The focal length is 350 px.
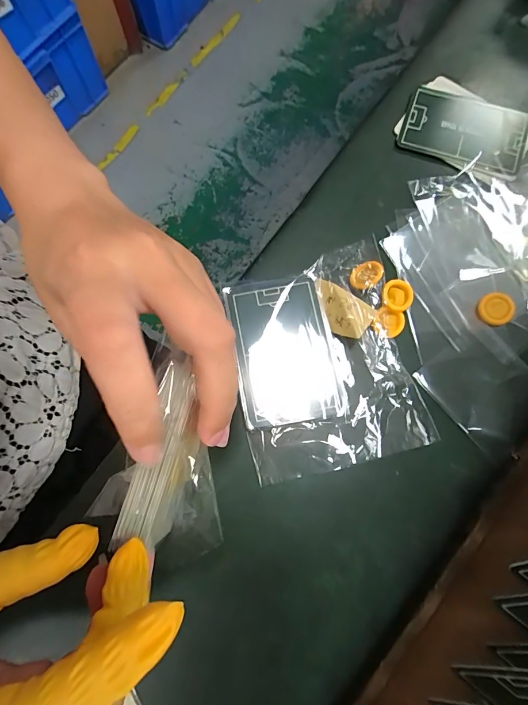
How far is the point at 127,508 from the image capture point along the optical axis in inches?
5.75

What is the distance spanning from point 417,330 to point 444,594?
0.14m

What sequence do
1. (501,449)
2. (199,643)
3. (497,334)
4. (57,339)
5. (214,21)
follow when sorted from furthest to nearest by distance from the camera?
(214,21) > (57,339) > (497,334) > (501,449) > (199,643)

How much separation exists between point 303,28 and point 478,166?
149.2 centimetres

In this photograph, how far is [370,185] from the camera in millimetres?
253

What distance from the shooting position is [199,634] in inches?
6.81

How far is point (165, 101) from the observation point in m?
1.31

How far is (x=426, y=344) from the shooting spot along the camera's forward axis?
0.22 meters

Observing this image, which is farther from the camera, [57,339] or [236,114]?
[236,114]

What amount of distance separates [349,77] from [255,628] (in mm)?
1585

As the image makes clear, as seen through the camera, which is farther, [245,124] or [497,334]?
[245,124]

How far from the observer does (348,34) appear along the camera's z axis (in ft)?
4.51

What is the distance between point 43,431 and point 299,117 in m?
1.31

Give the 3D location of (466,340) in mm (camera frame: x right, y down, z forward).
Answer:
(127, -6, 224)

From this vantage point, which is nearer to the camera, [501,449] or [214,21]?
[501,449]

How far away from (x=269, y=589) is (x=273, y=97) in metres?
1.48

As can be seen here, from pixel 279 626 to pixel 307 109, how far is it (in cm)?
144.6

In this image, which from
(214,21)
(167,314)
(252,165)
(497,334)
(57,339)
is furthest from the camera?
(214,21)

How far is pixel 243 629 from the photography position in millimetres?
175

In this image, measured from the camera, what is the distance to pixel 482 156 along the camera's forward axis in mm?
252

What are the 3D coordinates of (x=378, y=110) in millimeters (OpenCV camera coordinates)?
(82, -172, 274)

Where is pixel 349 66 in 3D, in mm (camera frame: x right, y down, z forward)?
(300, -988, 1339)

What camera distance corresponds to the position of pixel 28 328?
0.31m
